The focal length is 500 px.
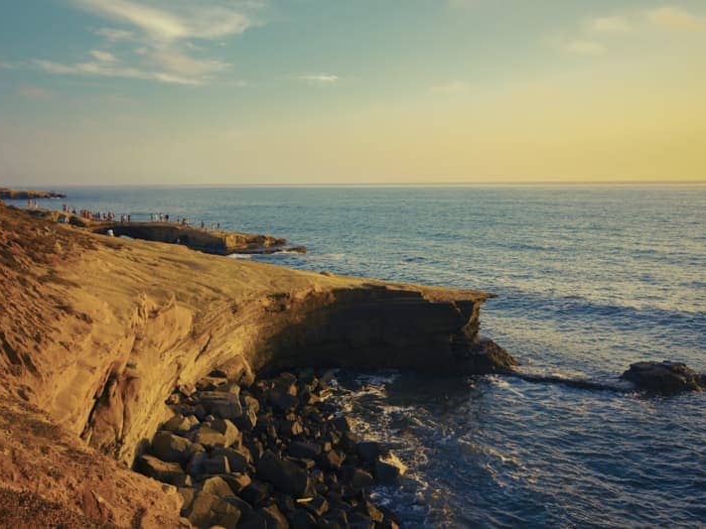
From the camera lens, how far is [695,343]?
35574mm

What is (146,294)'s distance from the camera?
1884 cm

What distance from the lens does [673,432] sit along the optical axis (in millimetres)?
23789

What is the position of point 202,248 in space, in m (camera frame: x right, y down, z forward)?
(-19.77, -2.06, 64.79)

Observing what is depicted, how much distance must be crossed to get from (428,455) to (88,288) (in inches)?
589

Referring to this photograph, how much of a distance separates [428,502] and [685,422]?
15.1 meters

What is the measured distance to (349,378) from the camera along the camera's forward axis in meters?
29.8

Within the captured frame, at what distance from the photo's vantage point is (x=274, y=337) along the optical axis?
2839cm

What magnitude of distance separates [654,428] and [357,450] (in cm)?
1456

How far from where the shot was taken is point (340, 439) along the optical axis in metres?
21.4

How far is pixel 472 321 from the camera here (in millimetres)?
32253

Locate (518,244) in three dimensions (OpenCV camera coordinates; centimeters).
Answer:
(2624, -313, 8005)

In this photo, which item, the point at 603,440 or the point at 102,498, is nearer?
the point at 102,498

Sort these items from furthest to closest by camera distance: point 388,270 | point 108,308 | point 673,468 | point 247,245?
point 247,245, point 388,270, point 673,468, point 108,308

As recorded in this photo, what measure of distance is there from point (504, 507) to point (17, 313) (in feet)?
55.8

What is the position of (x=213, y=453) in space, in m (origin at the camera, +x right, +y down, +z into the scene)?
(-4.71, 6.38, 16.75)

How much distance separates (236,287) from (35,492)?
57.5 ft

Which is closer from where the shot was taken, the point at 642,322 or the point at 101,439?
the point at 101,439

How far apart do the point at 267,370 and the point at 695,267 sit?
184 feet

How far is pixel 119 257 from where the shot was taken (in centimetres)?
2183

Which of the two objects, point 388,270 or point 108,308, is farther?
point 388,270

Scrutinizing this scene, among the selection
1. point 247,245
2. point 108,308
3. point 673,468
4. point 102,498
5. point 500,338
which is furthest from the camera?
point 247,245

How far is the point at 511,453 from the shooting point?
21943 millimetres
